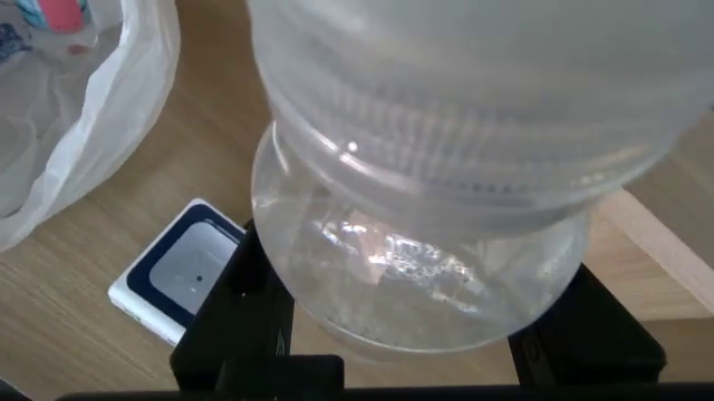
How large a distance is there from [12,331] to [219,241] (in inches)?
6.97

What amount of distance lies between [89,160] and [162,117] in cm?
10.3

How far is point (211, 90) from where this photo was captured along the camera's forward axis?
452mm

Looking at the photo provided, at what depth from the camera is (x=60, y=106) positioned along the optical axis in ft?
1.17

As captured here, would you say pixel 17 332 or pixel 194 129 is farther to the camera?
pixel 194 129

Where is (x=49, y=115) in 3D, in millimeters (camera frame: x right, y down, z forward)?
(-302, -81, 352)

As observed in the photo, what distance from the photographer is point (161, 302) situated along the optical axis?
0.997 ft

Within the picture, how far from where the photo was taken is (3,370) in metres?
0.29

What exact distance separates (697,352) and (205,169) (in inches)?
23.49

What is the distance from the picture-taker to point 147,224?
0.37m

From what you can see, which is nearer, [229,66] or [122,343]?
[122,343]

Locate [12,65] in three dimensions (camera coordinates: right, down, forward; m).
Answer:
(-0.332, -0.128, 0.346)

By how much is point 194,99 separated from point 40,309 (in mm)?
264

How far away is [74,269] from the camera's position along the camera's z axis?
329 mm

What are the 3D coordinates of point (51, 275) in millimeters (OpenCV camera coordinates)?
(-274, 70, 321)

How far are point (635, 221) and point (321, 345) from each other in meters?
0.32

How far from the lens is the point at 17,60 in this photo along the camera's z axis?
348 millimetres

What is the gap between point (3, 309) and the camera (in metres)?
0.30

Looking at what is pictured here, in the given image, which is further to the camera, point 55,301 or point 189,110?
point 189,110

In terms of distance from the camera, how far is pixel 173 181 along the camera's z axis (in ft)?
1.29

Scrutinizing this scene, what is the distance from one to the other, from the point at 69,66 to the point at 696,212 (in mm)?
663
